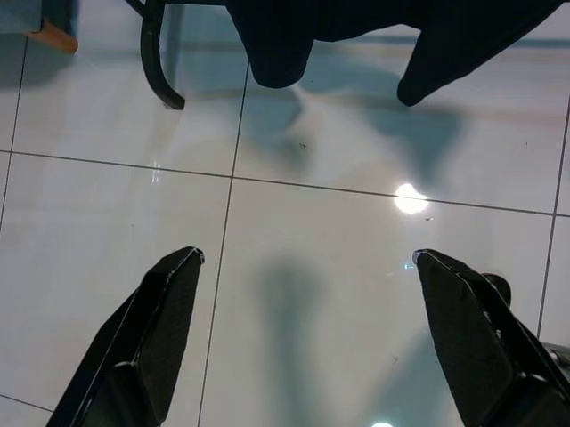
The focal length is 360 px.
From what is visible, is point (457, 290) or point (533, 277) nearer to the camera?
point (457, 290)

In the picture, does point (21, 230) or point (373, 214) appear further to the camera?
point (21, 230)

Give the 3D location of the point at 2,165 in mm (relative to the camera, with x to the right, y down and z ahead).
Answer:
(-672, -111, 846)

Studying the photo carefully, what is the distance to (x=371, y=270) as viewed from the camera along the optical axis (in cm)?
63.0

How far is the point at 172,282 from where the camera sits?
8.7cm

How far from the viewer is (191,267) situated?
105mm

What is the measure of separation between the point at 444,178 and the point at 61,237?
0.801m

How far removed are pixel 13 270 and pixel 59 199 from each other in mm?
197

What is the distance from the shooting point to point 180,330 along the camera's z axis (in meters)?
0.092

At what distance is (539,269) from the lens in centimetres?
56.5

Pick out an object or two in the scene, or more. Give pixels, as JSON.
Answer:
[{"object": "white floor tiles", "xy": [312, 294]}]

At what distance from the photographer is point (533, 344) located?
2.79 inches

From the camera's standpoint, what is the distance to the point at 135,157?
763 mm

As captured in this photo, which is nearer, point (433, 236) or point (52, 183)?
point (433, 236)

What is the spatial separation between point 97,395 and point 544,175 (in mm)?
679

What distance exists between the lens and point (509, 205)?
1.895 ft

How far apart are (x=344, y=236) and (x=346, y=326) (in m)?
0.160

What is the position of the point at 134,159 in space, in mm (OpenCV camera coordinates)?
(-325, -111, 764)
